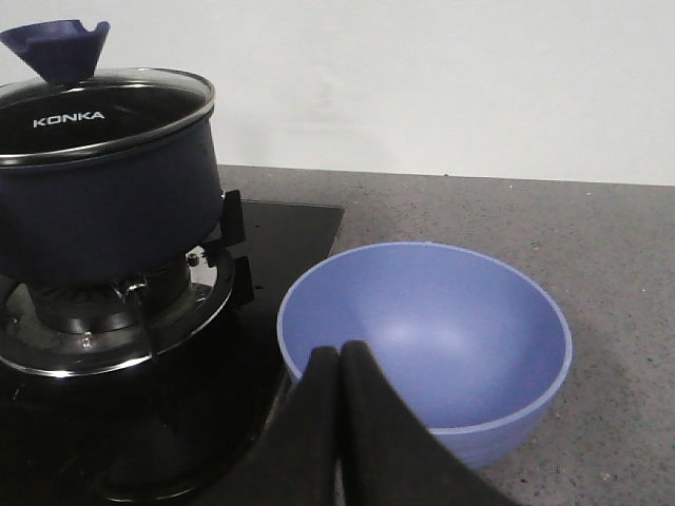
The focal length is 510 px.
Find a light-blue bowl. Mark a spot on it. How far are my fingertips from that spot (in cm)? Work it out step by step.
Where the fingertips would meet: pixel (344, 382), depth ≈ 11.7 cm
Light-blue bowl: pixel (467, 337), depth ≈ 33.5 cm
Ahead = object depth − fingertip depth = 33.5 − 11.7 = 21.8 cm
Right of the fingertips ≈ 8.1 cm
Down from the fingertips ≈ 3.0 cm
Straight-line distance = √(ahead² + right² + down²) = √(21.8² + 8.1² + 3.0²) = 23.4 cm
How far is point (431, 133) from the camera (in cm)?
58.1
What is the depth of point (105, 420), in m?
0.306
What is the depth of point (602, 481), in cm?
26.7
